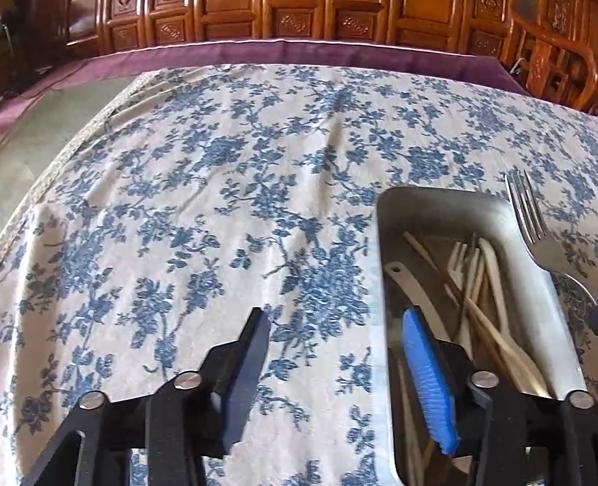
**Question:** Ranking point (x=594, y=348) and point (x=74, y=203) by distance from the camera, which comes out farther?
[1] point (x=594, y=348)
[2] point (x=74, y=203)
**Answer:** [2]

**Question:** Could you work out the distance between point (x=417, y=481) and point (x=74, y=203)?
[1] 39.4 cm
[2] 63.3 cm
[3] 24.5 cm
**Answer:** [1]

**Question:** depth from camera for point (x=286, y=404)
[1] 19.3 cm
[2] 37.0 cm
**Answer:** [1]

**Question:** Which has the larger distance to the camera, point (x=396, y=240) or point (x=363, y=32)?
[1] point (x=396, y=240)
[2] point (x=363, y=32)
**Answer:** [2]

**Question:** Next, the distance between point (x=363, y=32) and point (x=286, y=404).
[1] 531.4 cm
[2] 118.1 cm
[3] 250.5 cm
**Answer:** [2]

